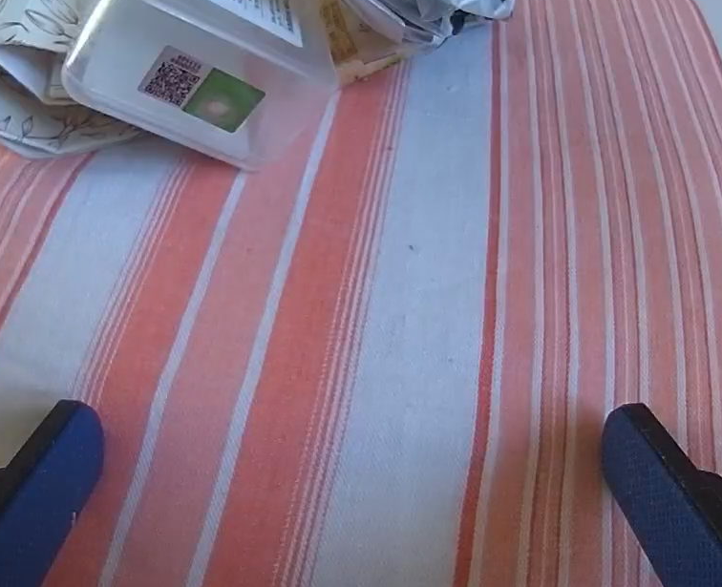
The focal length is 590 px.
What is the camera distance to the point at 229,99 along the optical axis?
0.12 m

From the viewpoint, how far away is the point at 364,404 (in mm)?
112

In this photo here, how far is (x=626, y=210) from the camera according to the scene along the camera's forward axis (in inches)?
5.29

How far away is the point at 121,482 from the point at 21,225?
0.07 metres

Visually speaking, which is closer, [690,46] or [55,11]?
[55,11]

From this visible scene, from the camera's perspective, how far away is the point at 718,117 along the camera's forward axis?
0.15 meters

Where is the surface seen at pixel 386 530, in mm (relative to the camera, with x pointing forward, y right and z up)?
(99, 5, -42)

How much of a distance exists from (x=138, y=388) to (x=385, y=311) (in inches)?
2.09

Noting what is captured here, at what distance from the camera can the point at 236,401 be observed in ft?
0.37

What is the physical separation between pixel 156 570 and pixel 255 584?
0.02 meters

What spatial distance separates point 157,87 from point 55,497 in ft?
0.28

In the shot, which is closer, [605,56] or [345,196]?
[345,196]

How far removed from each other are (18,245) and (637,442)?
0.14 metres

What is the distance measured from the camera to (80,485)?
94mm

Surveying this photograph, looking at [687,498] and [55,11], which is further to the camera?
[55,11]

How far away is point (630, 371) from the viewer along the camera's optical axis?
0.11 metres

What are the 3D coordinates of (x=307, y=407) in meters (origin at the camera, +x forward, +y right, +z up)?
(0.112, -0.010, -0.022)

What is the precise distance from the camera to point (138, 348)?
0.12 metres

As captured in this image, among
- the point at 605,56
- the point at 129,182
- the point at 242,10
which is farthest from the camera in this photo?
the point at 605,56

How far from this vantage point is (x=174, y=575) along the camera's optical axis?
9.4 centimetres

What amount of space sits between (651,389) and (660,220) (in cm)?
4.6

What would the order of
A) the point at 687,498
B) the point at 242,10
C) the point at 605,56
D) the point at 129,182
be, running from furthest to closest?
the point at 605,56, the point at 129,182, the point at 242,10, the point at 687,498

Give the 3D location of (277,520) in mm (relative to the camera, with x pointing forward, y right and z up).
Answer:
(100, -15, -41)
